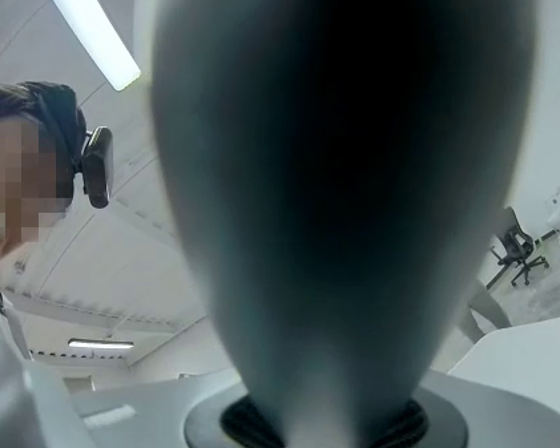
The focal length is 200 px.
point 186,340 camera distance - 3.74 m
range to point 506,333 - 0.48 m
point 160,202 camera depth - 2.00 m
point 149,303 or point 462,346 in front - point 462,346
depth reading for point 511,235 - 1.51 m
